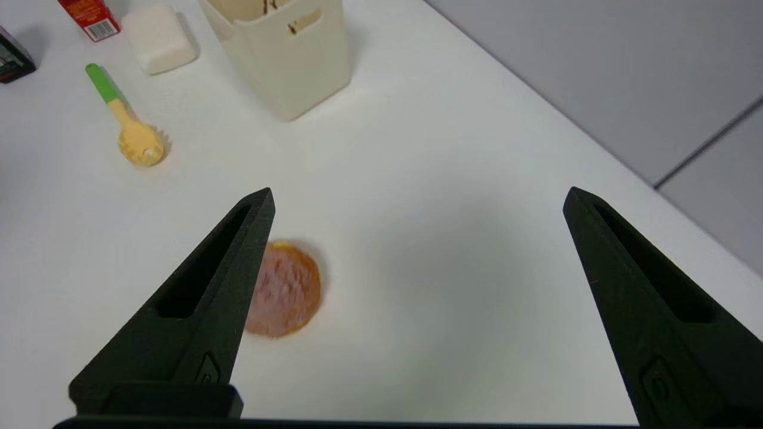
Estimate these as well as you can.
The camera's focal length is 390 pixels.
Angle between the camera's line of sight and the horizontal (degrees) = 65
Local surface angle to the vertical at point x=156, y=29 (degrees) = 88
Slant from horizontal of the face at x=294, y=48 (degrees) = 90
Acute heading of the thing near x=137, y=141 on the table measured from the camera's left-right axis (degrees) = 47
